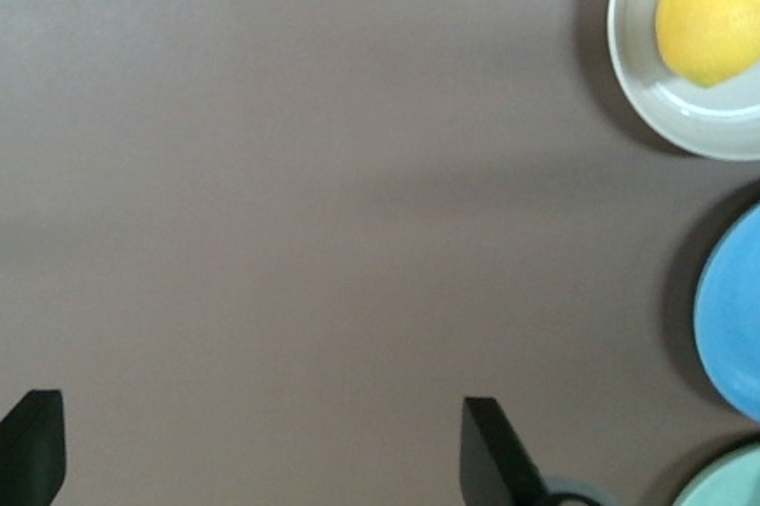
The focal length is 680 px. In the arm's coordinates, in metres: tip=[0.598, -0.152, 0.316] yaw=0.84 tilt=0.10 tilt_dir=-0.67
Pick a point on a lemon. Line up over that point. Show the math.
Lemon: at (715, 6)
Going straight down, the gripper lands at: (289, 178)
Error right in the image ~ 0.255 m
Error up in the image ~ 0.111 m
Image right, in the arm's axes = (cos(yaw), sin(yaw)) = (cos(0.84), sin(0.84)) = (0.667, 0.745)
Image up, in the arm's axes = (-sin(yaw), cos(yaw)) = (-0.745, 0.667)
Move = error right * image right + error up * image up = 0.255 * (0.667, 0.745) + 0.111 * (-0.745, 0.667) = (0.087, 0.264) m
New position = tip + move = (0.598, -0.152) + (0.087, 0.264) = (0.685, 0.112) m
Length of the move = sqrt(0.087**2 + 0.264**2) = 0.278 m
Already lined up (within 0.02 m)? 0.278 >= 0.02, so no
